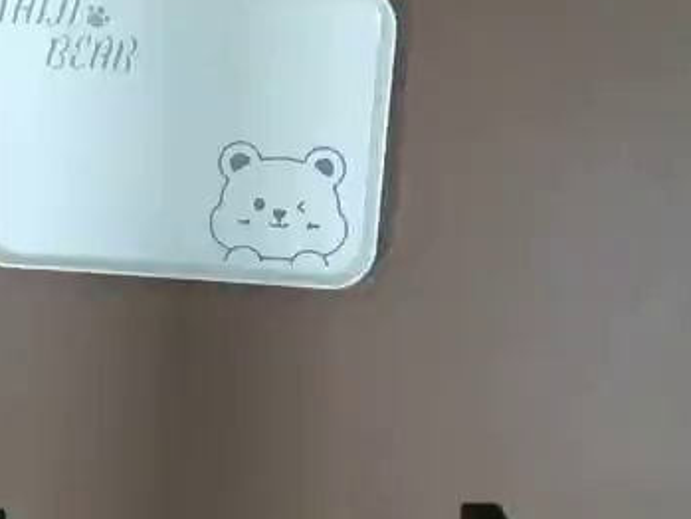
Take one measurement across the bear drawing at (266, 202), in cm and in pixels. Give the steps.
Actual size: about 9.0 cm
Endpoints: (221, 200), (342, 206)
Size in the image = sqrt((342 - 221)^2 + (206 - 200)^2) = 121 px
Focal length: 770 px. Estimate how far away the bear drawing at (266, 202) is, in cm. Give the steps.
Distance = focal length * actual size / size in the image = 770 * 9.0 / 121 = 57.3 cm
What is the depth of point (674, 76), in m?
0.55
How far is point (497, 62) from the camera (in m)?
0.55
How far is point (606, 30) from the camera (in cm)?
54.0
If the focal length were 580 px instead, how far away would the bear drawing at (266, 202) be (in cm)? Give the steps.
Distance = focal length * actual size / size in the image = 580 * 9.0 / 121 = 43.1 cm
